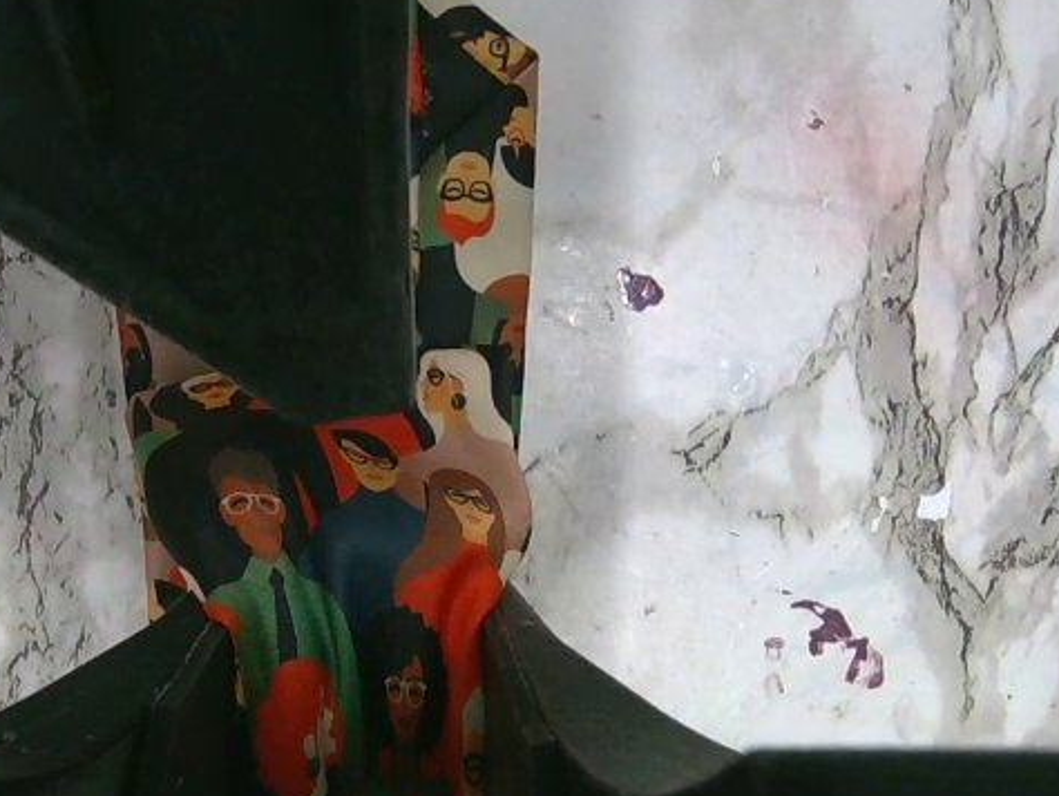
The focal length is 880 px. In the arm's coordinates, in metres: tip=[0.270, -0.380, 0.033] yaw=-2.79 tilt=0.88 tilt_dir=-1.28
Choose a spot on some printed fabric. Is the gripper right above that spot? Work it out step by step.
Printed fabric: at (351, 548)
Spot straight below the gripper: (368, 590)
Offset right in the picture: about -0.003 m
Offset up in the picture: about 0.010 m
Picture right, in the arm's axes = (cos(yaw), sin(yaw)) = (cos(-2.79), sin(-2.79)) = (-0.939, -0.344)
Picture up, in the arm's axes = (-sin(yaw), cos(yaw)) = (0.344, -0.939)
Move = offset right * picture right + offset up * picture up = -0.003 * (-0.939, -0.344) + 0.010 * (0.344, -0.939) = (0.006, -0.008) m
New position = tip + move = (0.270, -0.380) + (0.006, -0.008) = (0.276, -0.388) m
Length of the move = sqrt(0.006^2 + (-0.008)^2) = 0.010 m
Lined up (within 0.02 m)? 0.010 < 0.02, so yes
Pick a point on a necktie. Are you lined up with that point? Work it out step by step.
Necktie: at (289, 647)
Spot straight below the gripper: (368, 590)
Offset right in the picture: about -0.011 m
Offset up in the picture: about -0.002 m
Picture right, in the arm's axes = (cos(yaw), sin(yaw)) = (cos(-2.79), sin(-2.79)) = (-0.939, -0.344)
Picture up, in the arm's axes = (-sin(yaw), cos(yaw)) = (0.344, -0.939)
Move = offset right * picture right + offset up * picture up = -0.011 * (-0.939, -0.344) + (-0.002) * (0.344, -0.939) = (0.010, 0.006) m
New position = tip + move = (0.270, -0.380) + (0.010, 0.006) = (0.280, -0.374) m
Length of the move = sqrt(0.010^2 + 0.006^2) = 0.012 m
Lined up (within 0.02 m)? 0.012 < 0.02, so yes
